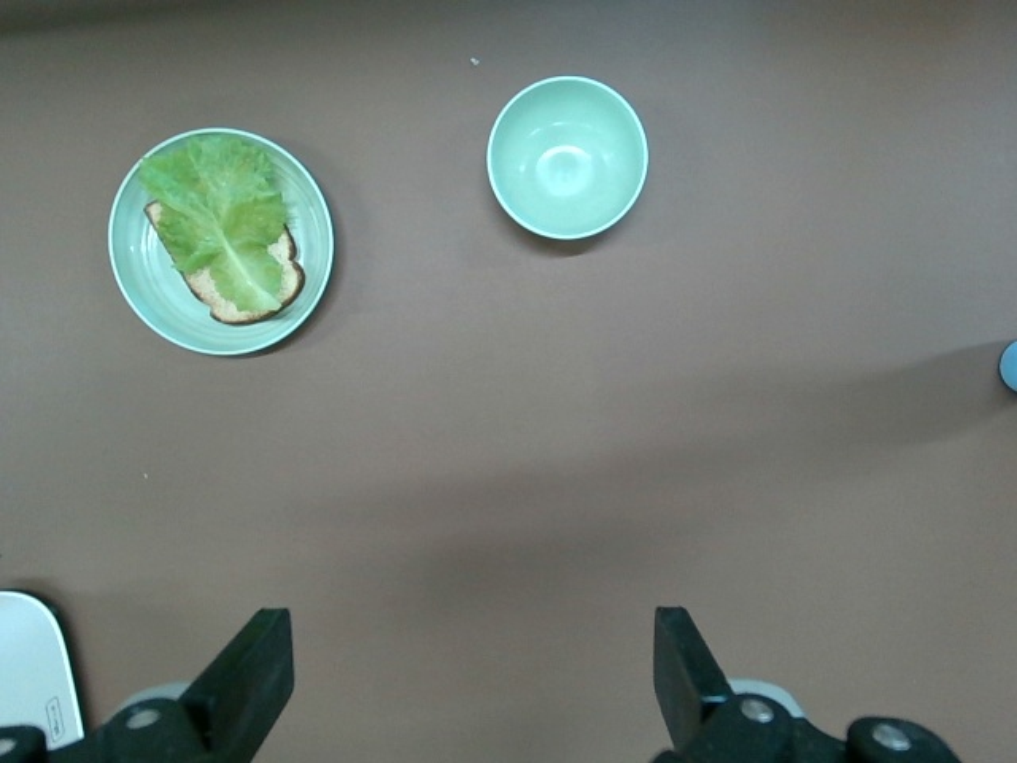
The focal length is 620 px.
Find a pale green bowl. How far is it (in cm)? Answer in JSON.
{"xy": [566, 147], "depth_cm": 55.2}
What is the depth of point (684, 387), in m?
0.582
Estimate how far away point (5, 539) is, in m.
0.589
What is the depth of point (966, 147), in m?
0.569
